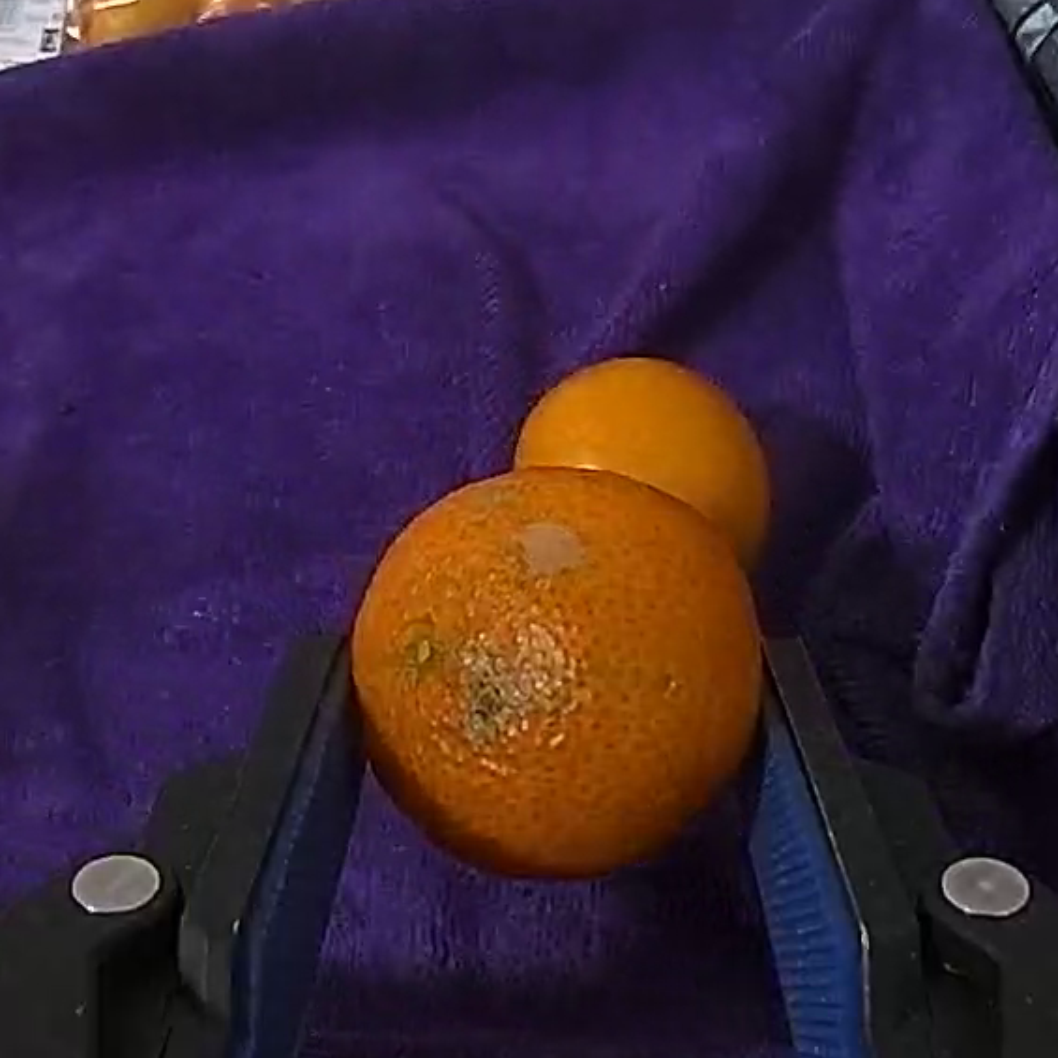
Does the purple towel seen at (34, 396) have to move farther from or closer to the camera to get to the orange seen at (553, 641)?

closer

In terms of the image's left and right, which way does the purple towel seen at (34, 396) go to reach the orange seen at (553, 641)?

right

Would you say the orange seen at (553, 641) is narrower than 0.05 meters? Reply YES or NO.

YES

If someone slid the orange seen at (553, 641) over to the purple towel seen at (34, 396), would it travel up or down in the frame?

up

